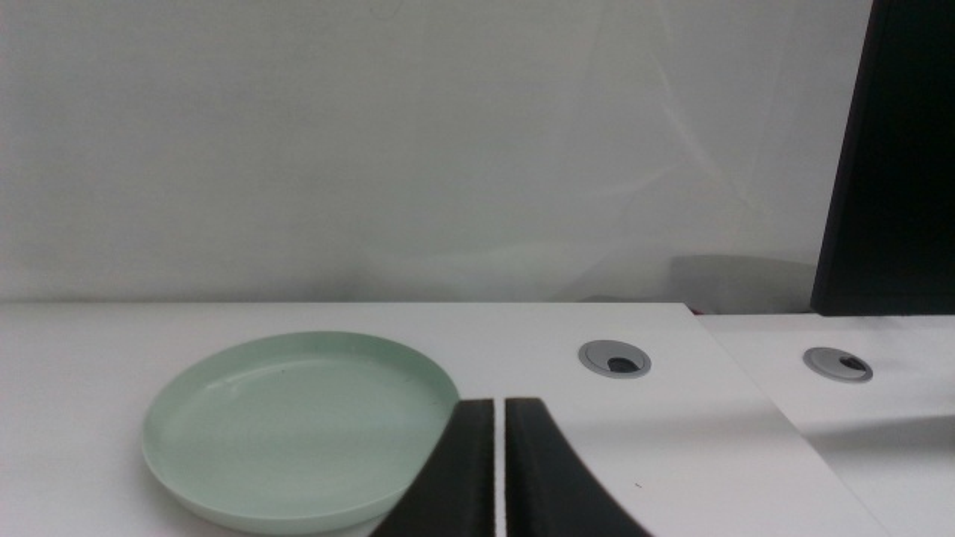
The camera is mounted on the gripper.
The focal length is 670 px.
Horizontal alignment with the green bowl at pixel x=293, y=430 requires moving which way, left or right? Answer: left
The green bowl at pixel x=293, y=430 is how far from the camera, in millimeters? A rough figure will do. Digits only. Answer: 421
